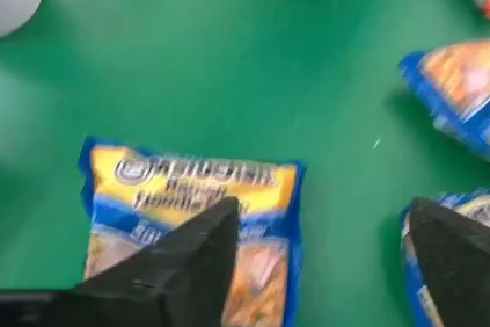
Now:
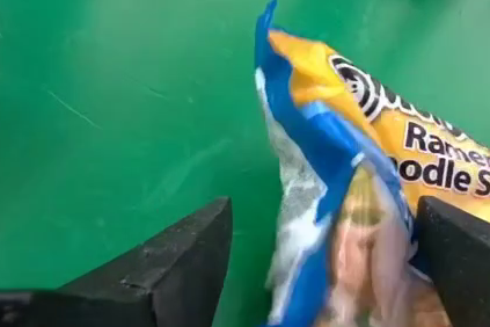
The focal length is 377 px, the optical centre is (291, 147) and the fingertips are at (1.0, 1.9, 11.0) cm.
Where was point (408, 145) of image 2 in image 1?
[166, 190]
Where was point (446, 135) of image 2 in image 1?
[192, 177]
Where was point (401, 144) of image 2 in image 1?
[161, 191]
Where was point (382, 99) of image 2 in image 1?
[152, 171]
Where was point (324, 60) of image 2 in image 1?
[113, 165]
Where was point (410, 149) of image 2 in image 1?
[167, 191]
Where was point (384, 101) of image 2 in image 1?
[152, 172]
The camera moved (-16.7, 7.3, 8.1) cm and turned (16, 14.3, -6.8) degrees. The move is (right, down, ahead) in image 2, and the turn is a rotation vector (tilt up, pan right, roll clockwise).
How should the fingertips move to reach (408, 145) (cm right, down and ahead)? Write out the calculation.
In image 1: (166, 190)
Lens distortion: small
With the camera's turn undone = (166, 190) rotated by (-16, -14.3, 6.8) degrees = (22, 292)
Shift in x = 22 - 408 = -386 px
Pixels from centre = 22 - 291 = -269 px
Depth = (focal length × move right - pixels from centre × move ahead) / shift = (377 × (-16.7) - (-269) × 8.1) / (-386) = (-6295.9 - (-2178.9)) / (-386) = -4117 / (-386) = 10.7 cm
Right of the camera = (x - centre x) × depth / focal length = (408 - 291) × 10.7 / 377 = 3.3 cm
Down from the camera = (y - centre y) × depth / focal length = (145 - 147) × 10.7 / 377 = -0.1 cm
From the fingertips = (right, down, depth) - fingertips = (3.3, -0.1, 10.7) - (1.0, 1.9, 11.0) = (2.3, -2.0, -0.3) cm
If I closed now, would that point be between the fingertips? no
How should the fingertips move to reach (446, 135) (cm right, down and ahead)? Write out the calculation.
In image 1: (192, 177)
Lens distortion: small
With the camera's turn undone = (192, 177) rotated by (-16, -14.3, 6.8) degrees = (60, 278)
Shift in x = 60 - 446 = -386 px
Pixels from centre = 60 - 291 = -231 px
Depth = (focal length × move right - pixels from centre × move ahead) / shift = (377 × (-16.7) - (-231) × 8.1) / (-386) = (-6295.9 - (-1871.1)) / (-386) = -4424.8 / (-386) = 11.5 cm
Right of the camera = (x - centre x) × depth / focal length = (446 - 291) × 11.5 / 377 = 4.7 cm
Down from the camera = (y - centre y) × depth / focal length = (135 - 147) × 11.5 / 377 = -0.4 cm
From the fingertips = (right, down, depth) - fingertips = (4.7, -0.4, 11.5) - (1.0, 1.9, 11.0) = (3.7, -2.3, 0.5) cm
If I closed now, would that point be between the fingertips? no
